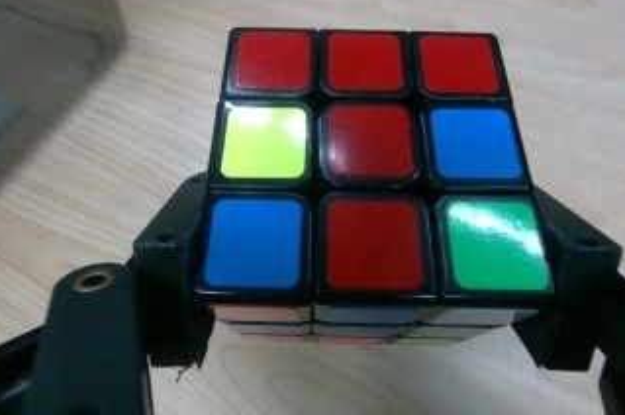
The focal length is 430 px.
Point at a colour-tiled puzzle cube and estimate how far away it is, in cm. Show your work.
Location: (373, 233)
Edges: (209, 183), (532, 191)
Apparent span = sqrt((532 - 209)^2 + (191 - 183)^2) = 323 px
True span ≈ 5.9 cm
Depth = focal length * true span / apparent span = 430 * 5.9 / 323 = 7.9 cm
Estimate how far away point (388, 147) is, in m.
0.081
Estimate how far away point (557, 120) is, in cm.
22.5
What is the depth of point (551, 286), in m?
0.069
